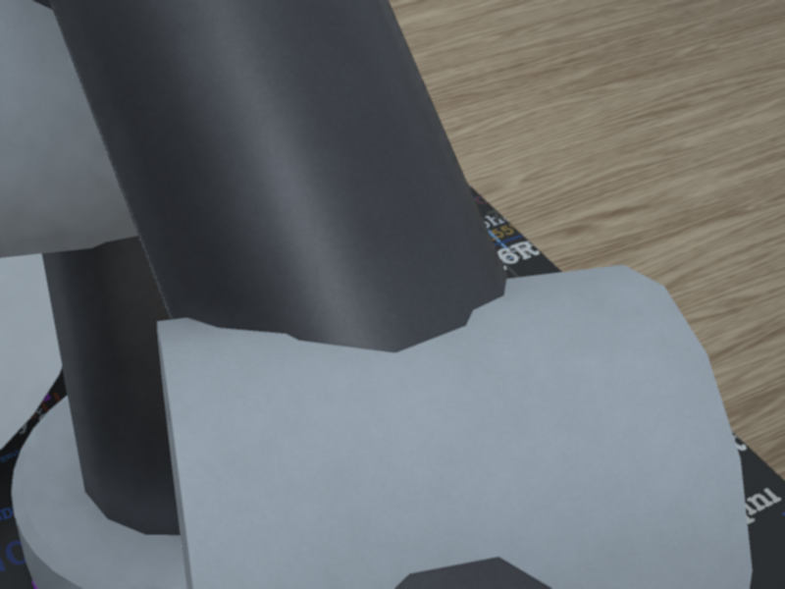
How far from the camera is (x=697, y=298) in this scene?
6.518 feet

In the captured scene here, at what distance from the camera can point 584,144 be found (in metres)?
2.318

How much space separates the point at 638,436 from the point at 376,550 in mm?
53

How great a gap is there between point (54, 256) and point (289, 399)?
0.172 meters

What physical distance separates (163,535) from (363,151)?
235 millimetres

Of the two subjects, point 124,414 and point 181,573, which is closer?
point 124,414

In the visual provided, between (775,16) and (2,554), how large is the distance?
8.486 ft

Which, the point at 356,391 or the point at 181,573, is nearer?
the point at 356,391

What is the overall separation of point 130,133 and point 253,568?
0.316 feet

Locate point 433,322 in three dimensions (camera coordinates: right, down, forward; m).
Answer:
(0.008, 0.005, 0.238)

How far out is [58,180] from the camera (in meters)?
0.319

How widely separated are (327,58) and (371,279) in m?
0.047

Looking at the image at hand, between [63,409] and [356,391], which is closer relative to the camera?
[356,391]

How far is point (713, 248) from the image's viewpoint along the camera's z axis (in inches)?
82.26

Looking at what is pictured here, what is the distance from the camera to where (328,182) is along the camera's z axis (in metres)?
0.240

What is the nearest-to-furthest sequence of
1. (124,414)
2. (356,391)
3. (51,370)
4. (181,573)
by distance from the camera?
(356,391)
(124,414)
(181,573)
(51,370)

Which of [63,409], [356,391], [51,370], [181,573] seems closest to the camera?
[356,391]

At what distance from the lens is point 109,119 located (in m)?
0.261

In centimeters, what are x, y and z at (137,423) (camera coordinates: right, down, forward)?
(-8.2, 4.2, 40.0)

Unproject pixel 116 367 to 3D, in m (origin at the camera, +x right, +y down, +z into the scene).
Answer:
(-0.086, 0.023, 0.385)

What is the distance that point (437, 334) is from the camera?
0.780 ft

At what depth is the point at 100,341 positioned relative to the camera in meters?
0.381

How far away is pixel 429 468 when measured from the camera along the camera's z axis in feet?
0.720
